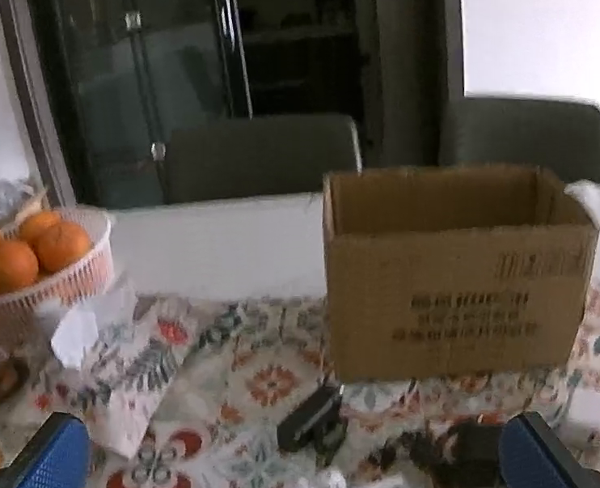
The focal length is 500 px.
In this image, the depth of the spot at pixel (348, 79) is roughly 178.0 centimetres.
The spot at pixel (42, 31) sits 157.3 centimetres from the camera.
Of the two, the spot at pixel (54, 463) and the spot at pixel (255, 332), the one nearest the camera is the spot at pixel (54, 463).
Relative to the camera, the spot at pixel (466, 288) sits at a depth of 38.3 centimetres.
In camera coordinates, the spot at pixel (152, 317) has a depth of 47.2 centimetres.
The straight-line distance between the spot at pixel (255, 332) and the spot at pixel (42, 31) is 165.5 centimetres.
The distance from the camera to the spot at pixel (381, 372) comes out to 43.7 centimetres.
